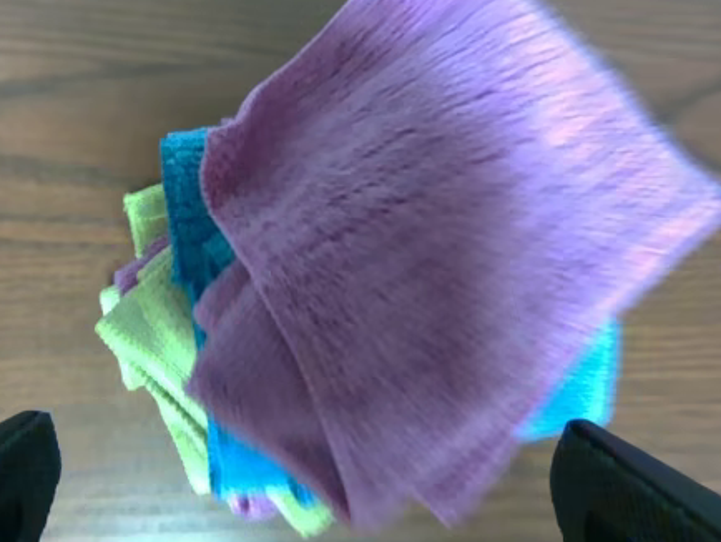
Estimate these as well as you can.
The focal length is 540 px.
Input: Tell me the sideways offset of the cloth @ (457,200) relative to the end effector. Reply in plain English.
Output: Measured left/right from the fingertips, the cloth @ (457,200) sits 40 millimetres right.
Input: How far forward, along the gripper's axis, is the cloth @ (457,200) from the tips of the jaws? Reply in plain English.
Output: Projected onto the approach axis, the distance from the fingertips to the cloth @ (457,200) comes to 58 millimetres.
